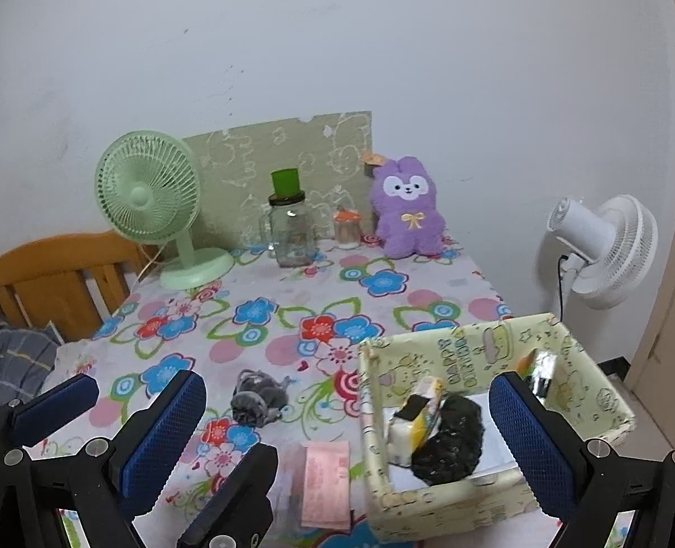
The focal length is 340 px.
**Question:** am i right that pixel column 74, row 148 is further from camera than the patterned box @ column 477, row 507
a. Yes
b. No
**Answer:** a.

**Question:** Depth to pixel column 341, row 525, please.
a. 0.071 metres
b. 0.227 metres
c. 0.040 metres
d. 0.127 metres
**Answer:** b.

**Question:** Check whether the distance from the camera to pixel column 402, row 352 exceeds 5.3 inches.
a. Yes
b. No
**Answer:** a.

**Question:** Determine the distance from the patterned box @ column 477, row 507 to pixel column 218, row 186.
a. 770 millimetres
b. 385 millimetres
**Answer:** a.

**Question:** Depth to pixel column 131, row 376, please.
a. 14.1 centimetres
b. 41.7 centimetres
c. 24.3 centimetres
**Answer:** b.

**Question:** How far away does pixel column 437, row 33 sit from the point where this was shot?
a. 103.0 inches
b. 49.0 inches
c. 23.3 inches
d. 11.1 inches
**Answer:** c.

